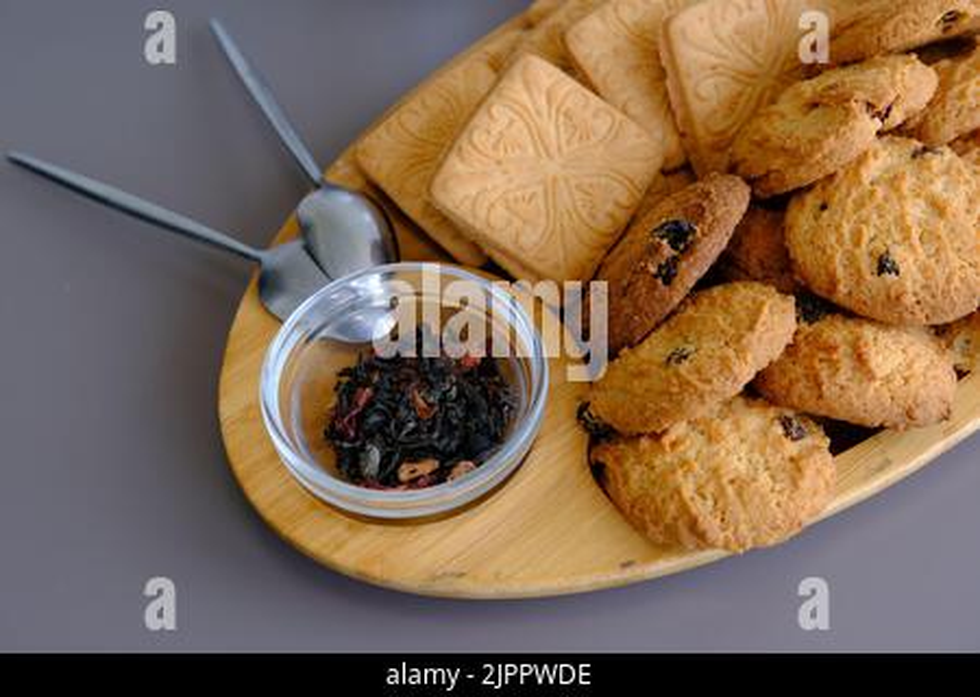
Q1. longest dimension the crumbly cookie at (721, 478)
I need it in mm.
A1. 61 mm

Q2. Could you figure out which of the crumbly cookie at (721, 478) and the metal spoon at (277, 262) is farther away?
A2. the metal spoon

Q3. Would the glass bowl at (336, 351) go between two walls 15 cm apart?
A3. yes

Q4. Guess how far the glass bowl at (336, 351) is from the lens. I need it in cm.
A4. 49.1 cm

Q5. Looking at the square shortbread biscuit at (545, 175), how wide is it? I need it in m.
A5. 0.057 m

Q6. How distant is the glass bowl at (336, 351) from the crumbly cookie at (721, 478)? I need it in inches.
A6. 4.9 in

